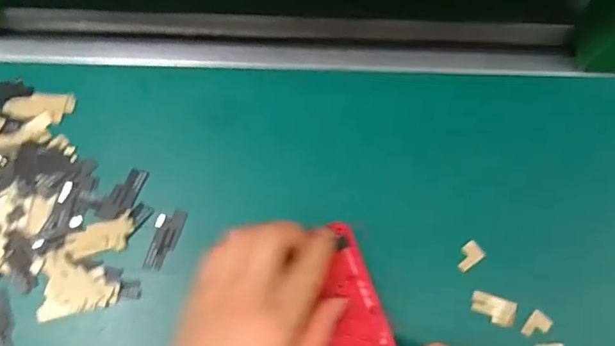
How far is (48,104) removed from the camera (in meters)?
0.356

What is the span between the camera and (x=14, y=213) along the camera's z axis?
332 millimetres

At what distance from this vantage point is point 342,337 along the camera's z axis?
0.302m

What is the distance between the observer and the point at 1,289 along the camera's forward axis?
0.322 m

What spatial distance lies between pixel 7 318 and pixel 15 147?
0.364 feet

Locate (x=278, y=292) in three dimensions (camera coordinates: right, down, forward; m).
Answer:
(-0.016, 0.064, 0.274)

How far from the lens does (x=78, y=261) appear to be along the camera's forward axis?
0.327m

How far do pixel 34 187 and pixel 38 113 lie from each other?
0.054m

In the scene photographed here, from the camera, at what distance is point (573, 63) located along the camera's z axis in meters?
0.371

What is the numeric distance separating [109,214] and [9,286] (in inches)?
2.92

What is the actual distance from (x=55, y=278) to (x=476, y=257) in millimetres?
270

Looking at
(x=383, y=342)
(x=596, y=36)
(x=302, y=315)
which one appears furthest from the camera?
(x=596, y=36)

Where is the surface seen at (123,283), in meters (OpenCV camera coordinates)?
(-0.117, 0.070, 0.326)

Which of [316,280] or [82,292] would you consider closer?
[316,280]

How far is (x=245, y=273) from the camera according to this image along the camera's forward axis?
274mm

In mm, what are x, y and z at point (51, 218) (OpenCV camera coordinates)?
(-167, 30, 334)

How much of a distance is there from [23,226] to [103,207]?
0.051m

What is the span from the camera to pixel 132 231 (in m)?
0.334

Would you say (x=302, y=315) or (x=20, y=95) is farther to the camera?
(x=20, y=95)

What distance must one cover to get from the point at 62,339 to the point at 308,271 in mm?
164

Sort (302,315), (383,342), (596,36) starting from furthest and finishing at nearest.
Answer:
(596,36)
(383,342)
(302,315)

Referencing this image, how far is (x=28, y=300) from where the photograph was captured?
32.3cm

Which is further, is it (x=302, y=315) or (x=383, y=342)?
(x=383, y=342)
